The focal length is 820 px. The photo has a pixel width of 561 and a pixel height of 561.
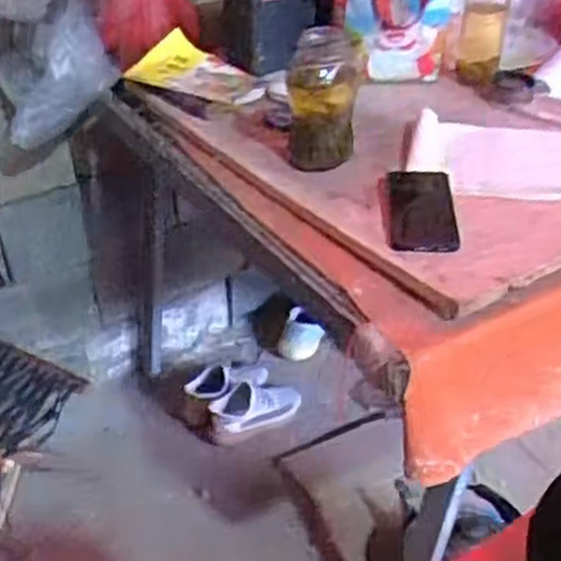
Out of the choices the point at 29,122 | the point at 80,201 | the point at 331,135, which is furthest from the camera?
the point at 80,201

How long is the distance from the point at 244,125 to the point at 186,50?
7.73 inches

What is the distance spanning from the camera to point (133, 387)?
1.859 metres

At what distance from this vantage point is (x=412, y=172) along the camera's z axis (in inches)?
43.15

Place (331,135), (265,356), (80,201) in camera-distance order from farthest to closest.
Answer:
1. (265,356)
2. (80,201)
3. (331,135)

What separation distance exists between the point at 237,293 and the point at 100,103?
0.680 m

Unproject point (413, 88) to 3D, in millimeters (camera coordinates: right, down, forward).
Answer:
(216, -310, 1372)

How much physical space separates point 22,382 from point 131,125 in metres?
0.552

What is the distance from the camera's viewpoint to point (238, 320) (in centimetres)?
209.9

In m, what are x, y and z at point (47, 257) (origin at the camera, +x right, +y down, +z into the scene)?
(-0.499, -0.048, 1.748)

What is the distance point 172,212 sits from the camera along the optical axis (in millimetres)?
1801

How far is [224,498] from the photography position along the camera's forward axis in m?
1.686

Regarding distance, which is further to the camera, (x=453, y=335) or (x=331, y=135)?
(x=331, y=135)

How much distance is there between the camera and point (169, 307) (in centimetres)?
199.5

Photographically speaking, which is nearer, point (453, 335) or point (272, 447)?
point (453, 335)

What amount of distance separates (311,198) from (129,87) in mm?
451

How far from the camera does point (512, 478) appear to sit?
5.679ft

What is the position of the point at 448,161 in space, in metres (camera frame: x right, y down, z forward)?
(0.221, -0.156, 1.111)

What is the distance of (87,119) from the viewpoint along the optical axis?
4.989 ft

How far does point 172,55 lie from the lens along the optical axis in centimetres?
135.7

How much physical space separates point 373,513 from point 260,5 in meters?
1.001

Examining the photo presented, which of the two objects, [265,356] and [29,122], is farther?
[265,356]

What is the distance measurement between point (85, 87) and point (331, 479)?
3.058 ft
